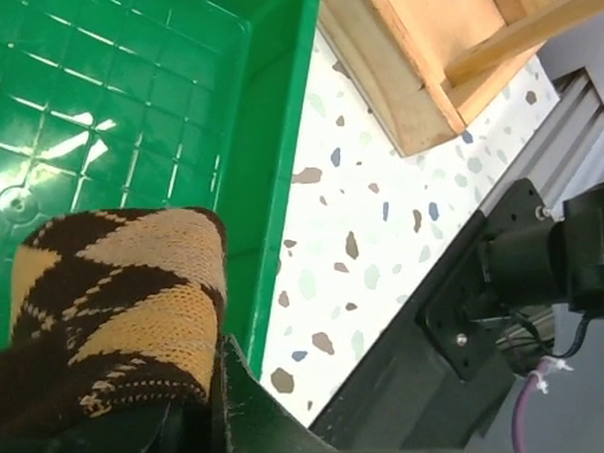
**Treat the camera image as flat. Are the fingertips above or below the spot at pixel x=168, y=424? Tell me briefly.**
In the camera image, the fingertips are above the spot at pixel x=168, y=424.

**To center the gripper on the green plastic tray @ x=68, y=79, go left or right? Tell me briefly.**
Left, no doubt.

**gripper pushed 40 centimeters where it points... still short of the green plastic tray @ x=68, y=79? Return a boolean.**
False

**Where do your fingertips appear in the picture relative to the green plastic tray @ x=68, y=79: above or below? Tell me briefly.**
The fingertips appear below the green plastic tray @ x=68, y=79 in the picture.

